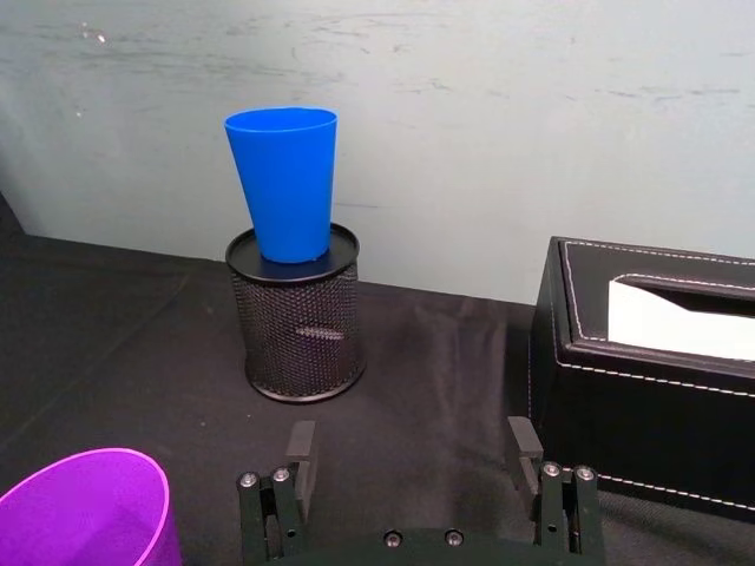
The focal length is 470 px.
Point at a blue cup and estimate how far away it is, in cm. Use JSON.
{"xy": [281, 146], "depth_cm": 23.8}
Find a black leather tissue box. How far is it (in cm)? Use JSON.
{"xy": [662, 419], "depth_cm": 22.3}
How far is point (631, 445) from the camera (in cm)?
23.7
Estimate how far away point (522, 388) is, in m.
0.326
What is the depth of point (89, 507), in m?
0.186
